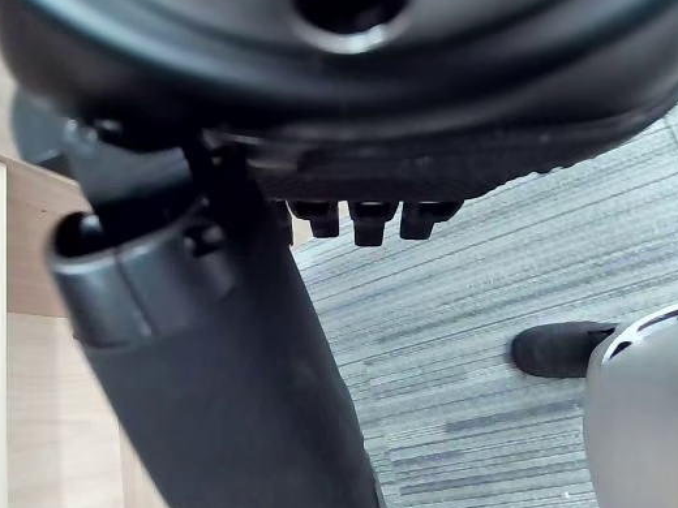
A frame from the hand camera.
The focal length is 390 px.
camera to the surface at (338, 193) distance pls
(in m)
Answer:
Maybe 0.071 metres.
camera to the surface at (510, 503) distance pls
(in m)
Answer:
Maybe 0.508 metres.
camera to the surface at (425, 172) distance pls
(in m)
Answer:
Maybe 0.066 metres.
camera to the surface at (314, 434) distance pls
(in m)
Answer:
Maybe 0.063 metres.
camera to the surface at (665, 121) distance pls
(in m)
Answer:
Maybe 0.538 metres.
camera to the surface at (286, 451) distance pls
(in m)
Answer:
Maybe 0.060 metres.
